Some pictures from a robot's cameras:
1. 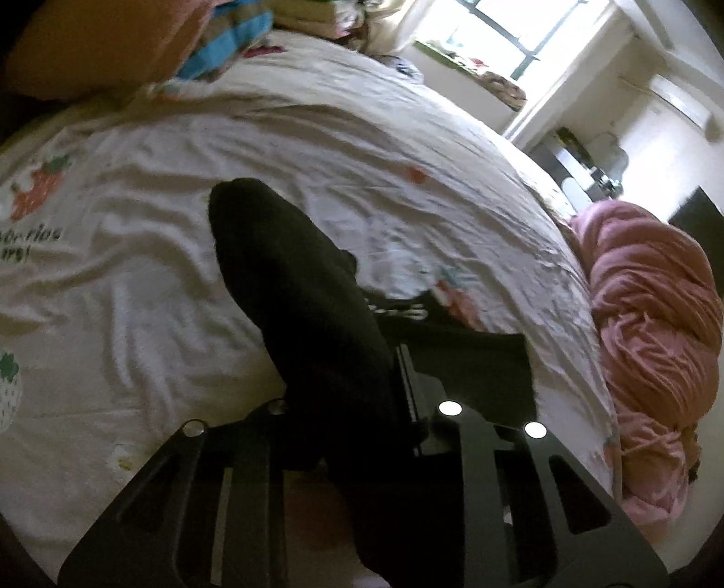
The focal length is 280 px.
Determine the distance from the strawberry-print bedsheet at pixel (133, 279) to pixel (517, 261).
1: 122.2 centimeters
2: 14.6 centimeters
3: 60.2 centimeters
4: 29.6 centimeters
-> 3: 60.2 centimeters
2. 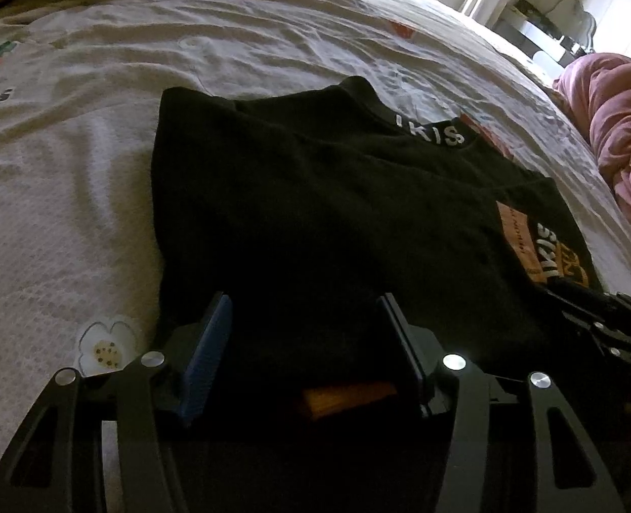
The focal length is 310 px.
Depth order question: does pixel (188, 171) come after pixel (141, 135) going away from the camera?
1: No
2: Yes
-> 1: No
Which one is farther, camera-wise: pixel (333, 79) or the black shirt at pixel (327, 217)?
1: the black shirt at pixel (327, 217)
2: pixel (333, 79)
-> 2: pixel (333, 79)
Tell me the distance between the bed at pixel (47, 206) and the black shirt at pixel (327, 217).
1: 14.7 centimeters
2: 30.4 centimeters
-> 1: 14.7 centimeters
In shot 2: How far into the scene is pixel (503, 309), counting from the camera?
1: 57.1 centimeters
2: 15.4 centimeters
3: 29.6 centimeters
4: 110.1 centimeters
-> 2: 15.4 centimeters
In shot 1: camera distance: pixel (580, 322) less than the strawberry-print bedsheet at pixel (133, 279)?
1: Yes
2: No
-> 2: No
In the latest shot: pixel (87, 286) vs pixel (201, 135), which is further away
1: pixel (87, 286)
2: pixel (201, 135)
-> 2: pixel (201, 135)
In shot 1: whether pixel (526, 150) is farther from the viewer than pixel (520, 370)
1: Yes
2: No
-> 1: Yes
